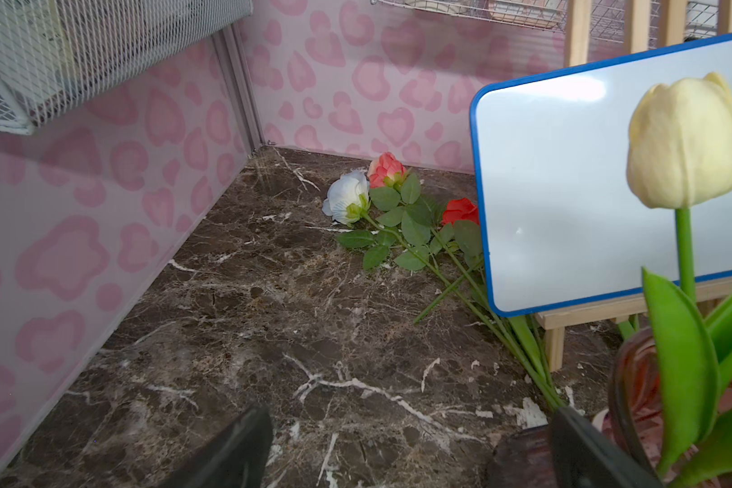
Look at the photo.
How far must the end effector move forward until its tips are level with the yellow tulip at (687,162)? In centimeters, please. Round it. 5 centimeters
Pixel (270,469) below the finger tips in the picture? Yes
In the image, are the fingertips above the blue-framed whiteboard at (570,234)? No
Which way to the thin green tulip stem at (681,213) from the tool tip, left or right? Right
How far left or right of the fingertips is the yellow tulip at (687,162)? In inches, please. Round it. Right: 4 inches
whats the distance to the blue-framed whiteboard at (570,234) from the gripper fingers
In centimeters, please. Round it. 24 centimeters
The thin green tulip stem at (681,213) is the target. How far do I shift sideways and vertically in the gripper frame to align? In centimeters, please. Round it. Right: 11 centimeters and up: 5 centimeters
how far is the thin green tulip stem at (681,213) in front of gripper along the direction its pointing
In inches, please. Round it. 2 inches
